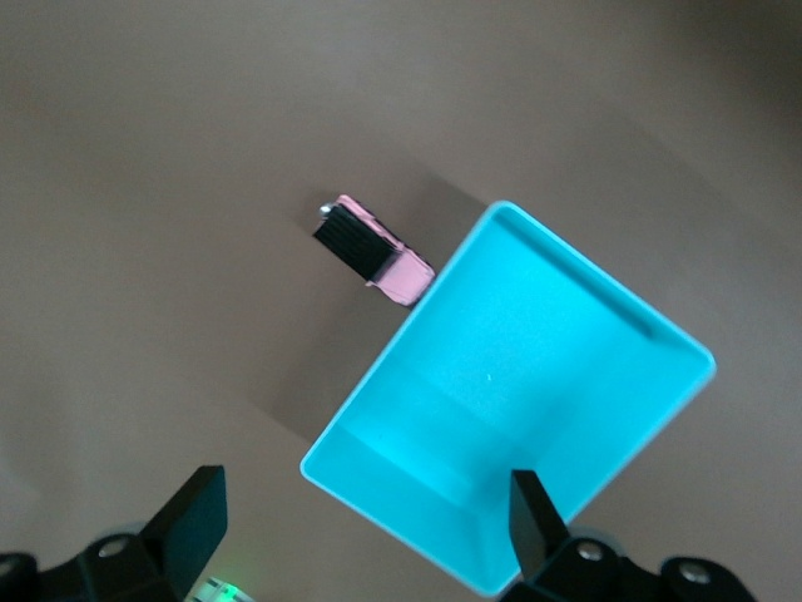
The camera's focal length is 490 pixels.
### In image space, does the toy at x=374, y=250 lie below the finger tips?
no

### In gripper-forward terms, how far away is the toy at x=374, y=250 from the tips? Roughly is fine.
312 mm

